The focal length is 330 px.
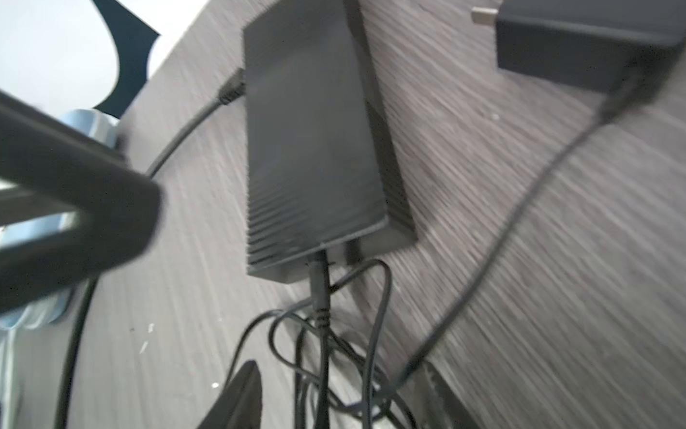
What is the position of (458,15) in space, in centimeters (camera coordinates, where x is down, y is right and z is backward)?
(-8.5, 5.3, -14.4)

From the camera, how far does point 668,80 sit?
10.1 cm

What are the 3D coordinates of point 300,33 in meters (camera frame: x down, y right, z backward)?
(-0.086, -0.022, -0.159)

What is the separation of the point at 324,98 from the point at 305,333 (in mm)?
97

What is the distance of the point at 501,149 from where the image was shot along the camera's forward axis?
121 mm

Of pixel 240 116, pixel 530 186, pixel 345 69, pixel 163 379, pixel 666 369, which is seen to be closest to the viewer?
pixel 666 369

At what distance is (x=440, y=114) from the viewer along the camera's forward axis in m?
0.137

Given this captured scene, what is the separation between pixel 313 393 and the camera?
137mm

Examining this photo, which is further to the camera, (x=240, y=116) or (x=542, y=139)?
(x=240, y=116)

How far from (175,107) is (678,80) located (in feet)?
0.962

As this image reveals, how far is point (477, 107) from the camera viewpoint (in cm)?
12.9

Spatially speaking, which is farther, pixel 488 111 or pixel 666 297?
pixel 488 111

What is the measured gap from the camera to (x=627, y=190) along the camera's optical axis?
100 millimetres

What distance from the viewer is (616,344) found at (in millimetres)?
95

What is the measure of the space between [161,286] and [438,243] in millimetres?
177

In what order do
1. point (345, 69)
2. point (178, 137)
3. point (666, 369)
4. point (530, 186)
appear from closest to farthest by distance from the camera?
point (666, 369)
point (530, 186)
point (345, 69)
point (178, 137)

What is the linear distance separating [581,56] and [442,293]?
0.278 feet

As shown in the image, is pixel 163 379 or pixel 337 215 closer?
pixel 337 215

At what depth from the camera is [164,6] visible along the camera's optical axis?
33.2 centimetres

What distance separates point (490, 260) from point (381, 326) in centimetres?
4.6

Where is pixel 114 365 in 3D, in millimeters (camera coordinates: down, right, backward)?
(91, -147, -215)

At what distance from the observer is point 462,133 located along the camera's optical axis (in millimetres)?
130

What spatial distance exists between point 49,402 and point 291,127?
272 millimetres
